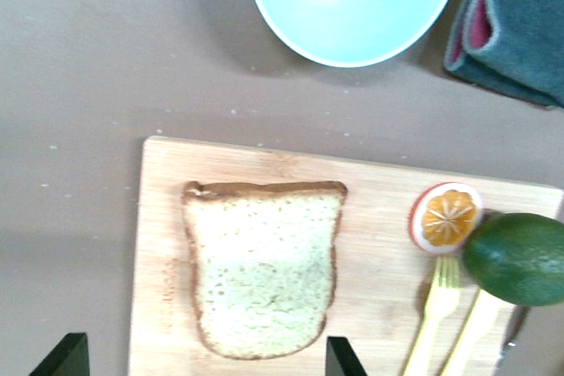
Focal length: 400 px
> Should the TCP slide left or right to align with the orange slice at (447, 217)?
right
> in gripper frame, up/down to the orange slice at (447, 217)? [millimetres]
27 up
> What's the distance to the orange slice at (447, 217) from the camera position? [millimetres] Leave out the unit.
311
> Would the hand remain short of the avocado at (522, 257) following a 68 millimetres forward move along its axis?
yep
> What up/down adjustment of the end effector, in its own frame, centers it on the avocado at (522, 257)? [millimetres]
7 up
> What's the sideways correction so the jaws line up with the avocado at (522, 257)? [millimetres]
205 right
